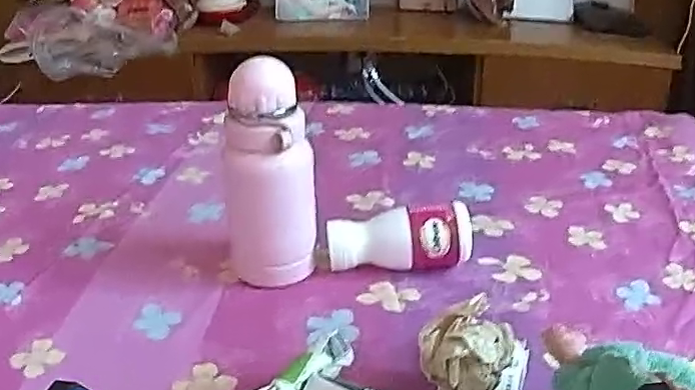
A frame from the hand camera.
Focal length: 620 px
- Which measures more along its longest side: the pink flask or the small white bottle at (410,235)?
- the pink flask
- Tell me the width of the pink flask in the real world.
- 6.5 centimetres
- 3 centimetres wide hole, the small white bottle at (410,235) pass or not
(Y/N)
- N
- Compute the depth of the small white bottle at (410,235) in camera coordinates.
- 46.6 centimetres
